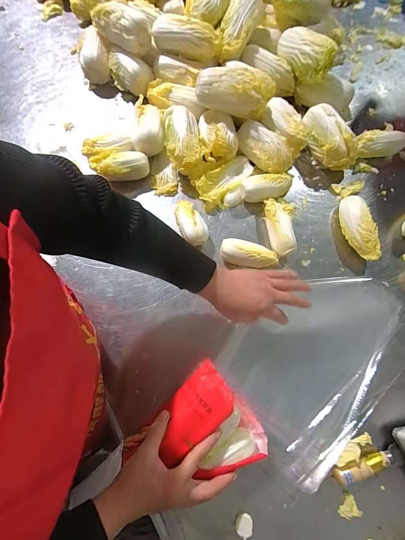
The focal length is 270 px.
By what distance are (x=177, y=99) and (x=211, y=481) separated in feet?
2.296

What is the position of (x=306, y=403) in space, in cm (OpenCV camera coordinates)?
(17.6, 22.6, 45.1)

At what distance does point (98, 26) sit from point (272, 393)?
2.835ft

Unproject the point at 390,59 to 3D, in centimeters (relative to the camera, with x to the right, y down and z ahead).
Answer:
(49.0, -55.0, 69.3)

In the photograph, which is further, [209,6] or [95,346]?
[209,6]

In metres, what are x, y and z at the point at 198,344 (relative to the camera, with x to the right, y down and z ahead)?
(-0.007, 0.131, 0.468)

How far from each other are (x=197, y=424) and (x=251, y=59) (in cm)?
74.6

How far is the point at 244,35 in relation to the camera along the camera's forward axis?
0.576 meters

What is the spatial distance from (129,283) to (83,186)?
25.1 cm

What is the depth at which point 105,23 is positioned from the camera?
581 mm

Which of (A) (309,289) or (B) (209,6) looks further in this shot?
(B) (209,6)

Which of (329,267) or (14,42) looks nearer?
(329,267)

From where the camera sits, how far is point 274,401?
1.481ft

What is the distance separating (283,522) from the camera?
0.395 m

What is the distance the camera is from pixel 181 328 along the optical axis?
1.580 feet

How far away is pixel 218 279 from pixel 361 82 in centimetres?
67.3

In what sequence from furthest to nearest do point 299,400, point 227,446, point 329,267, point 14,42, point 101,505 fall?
point 14,42, point 329,267, point 299,400, point 227,446, point 101,505

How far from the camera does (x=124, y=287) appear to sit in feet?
1.647

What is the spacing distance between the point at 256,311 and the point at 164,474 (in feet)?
0.779

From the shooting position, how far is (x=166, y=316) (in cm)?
49.0

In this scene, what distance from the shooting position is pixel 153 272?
1.287ft

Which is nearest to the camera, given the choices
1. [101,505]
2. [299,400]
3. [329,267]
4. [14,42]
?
[101,505]

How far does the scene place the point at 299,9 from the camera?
60.4 centimetres
